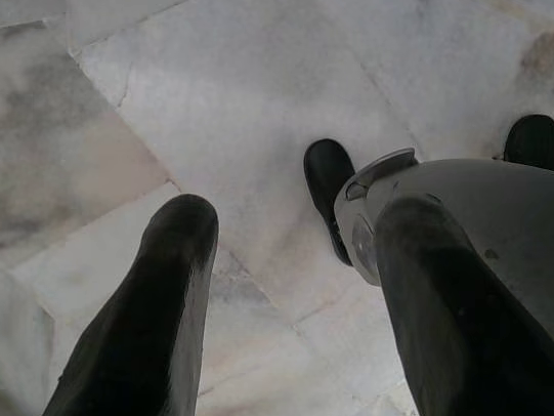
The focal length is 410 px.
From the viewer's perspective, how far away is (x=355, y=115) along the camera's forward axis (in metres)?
0.583

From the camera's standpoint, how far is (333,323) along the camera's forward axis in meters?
0.638

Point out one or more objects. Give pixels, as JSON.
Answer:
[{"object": "grey rounded body shell", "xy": [488, 210]}]

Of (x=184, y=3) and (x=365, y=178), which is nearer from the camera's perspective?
(x=365, y=178)

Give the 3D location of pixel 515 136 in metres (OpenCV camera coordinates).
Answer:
(0.371, -0.111, 0.650)

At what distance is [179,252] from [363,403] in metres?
0.698

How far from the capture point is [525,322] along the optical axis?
0.064m

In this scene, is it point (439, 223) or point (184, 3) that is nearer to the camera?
point (439, 223)

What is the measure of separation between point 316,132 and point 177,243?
0.529 meters

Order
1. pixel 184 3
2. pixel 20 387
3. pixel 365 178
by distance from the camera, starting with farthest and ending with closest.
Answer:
1. pixel 20 387
2. pixel 184 3
3. pixel 365 178

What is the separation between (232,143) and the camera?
0.590 meters

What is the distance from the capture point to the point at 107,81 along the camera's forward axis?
0.576 metres

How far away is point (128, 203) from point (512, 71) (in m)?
0.582

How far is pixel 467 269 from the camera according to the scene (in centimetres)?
7.2

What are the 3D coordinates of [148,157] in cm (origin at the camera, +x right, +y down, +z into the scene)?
(-18.7, -7.4, 59.4)

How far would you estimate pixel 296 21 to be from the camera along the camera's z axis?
0.566 metres

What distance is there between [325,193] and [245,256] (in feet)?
0.503

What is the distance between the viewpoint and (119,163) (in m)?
0.596
